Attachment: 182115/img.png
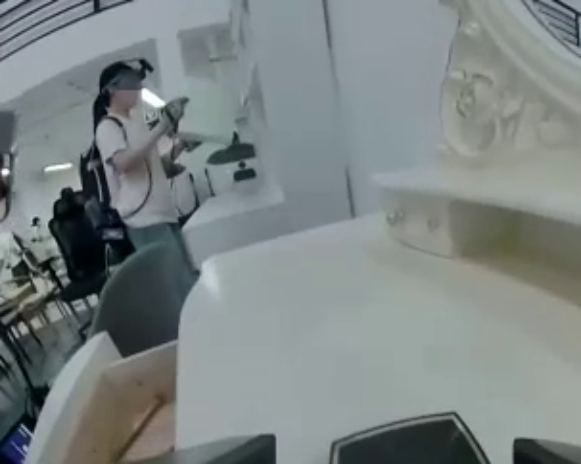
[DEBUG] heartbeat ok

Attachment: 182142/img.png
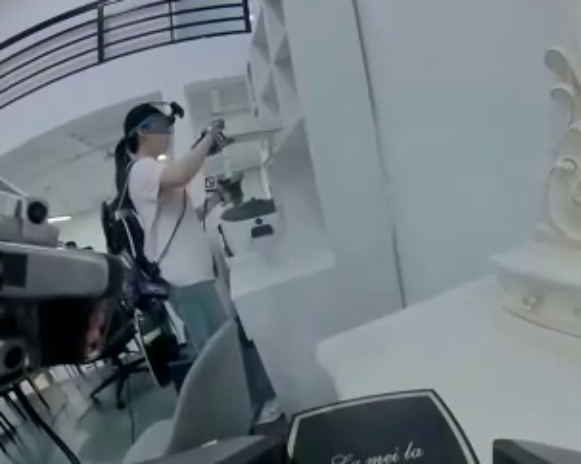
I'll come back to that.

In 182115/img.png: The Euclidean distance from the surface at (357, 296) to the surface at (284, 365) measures 109 mm.
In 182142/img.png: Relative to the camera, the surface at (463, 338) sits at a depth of 344 mm.
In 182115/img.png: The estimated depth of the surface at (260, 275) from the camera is 411 mm.
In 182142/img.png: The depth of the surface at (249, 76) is 1676 mm.
